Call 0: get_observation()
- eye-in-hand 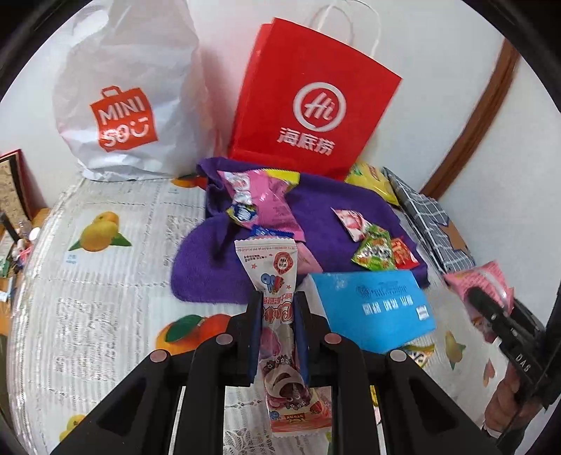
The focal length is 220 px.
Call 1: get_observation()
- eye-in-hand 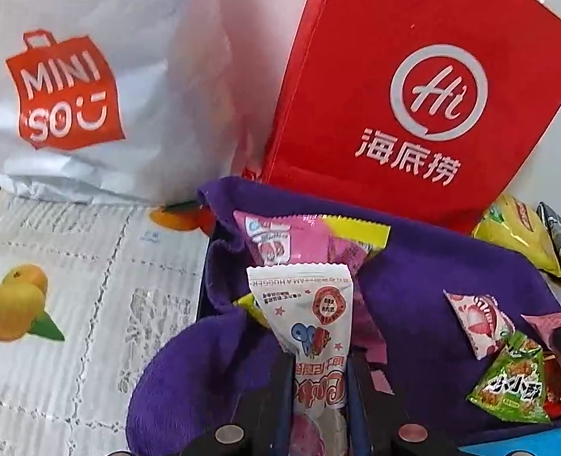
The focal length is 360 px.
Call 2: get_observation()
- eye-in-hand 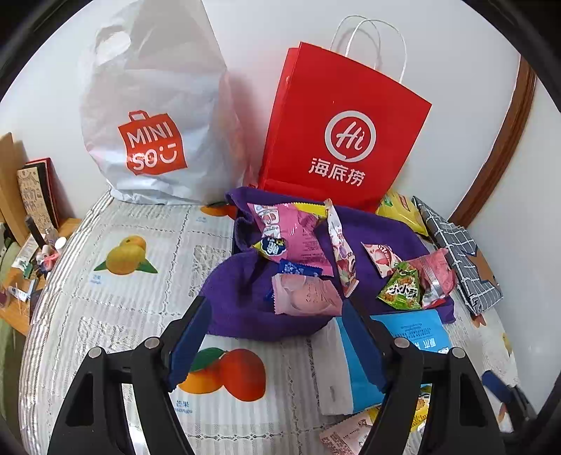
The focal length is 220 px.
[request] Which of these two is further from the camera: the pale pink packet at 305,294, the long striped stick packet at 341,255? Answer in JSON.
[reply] {"estimate": "long striped stick packet"}
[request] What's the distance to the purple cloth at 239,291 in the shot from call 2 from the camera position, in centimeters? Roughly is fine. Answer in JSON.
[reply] {"estimate_cm": 20}
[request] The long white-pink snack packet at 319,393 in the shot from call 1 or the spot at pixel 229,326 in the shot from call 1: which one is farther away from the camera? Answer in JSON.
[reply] {"estimate": "spot at pixel 229,326 in the shot from call 1"}
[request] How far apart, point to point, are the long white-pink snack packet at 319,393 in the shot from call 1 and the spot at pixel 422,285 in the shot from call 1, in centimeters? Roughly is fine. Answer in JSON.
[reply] {"estimate_cm": 23}
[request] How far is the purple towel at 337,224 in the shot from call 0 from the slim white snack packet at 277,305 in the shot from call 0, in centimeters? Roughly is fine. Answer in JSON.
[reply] {"estimate_cm": 25}
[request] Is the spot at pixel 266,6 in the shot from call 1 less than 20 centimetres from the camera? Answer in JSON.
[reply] {"estimate": false}
